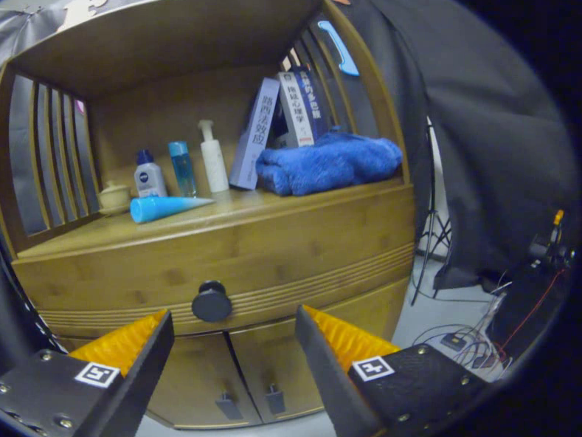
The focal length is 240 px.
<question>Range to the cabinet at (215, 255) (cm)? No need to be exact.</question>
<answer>23</answer>
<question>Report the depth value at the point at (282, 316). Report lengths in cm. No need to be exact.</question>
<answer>26</answer>
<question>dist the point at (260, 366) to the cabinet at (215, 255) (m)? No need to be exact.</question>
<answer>0.20</answer>
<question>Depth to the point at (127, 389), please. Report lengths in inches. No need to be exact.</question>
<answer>2</answer>
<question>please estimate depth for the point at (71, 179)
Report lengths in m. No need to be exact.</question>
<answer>0.32</answer>
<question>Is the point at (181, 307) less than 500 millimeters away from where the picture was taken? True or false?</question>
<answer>true</answer>
